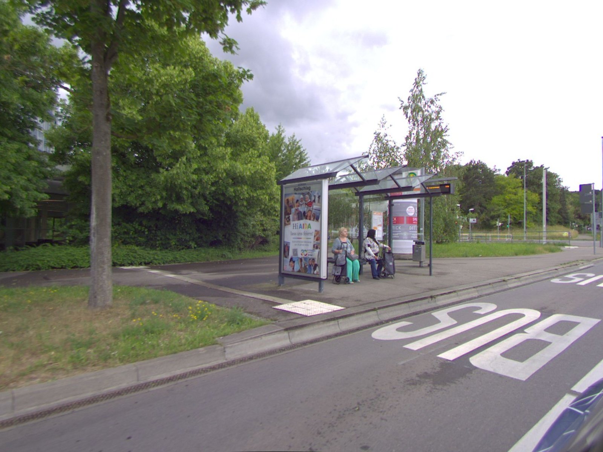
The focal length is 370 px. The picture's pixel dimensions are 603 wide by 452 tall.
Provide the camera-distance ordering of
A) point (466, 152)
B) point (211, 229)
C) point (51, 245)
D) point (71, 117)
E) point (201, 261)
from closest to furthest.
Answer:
point (71, 117), point (201, 261), point (211, 229), point (51, 245), point (466, 152)

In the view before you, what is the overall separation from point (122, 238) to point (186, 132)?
912 centimetres

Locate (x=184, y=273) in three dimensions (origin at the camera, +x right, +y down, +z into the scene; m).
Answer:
(-3.55, 1.38, 11.16)

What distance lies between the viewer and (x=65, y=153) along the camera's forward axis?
50.7 ft

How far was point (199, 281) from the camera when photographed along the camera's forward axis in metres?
9.22

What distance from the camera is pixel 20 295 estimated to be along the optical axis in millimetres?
6773

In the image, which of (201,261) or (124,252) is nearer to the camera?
(124,252)

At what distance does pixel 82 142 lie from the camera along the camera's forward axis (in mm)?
14670

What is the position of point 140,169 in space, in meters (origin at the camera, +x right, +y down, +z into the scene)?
(-6.64, -2.25, 15.01)

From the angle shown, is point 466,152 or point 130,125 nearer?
point 130,125

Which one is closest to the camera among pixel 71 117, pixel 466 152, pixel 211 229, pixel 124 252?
pixel 71 117

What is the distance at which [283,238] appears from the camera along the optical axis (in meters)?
8.66

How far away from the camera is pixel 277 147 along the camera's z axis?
29.8 metres

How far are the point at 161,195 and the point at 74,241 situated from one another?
363cm

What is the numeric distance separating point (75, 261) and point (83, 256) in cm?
43

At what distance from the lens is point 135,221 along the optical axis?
14.7m

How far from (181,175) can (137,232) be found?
317cm

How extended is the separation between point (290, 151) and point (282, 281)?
22634mm

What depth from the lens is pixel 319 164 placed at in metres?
8.91

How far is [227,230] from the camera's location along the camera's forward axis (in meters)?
18.7

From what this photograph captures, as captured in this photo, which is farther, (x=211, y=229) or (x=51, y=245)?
(x=51, y=245)

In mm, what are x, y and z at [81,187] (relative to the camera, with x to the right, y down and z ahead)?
(-9146, -1562, 14965)

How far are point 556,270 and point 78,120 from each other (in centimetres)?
1489
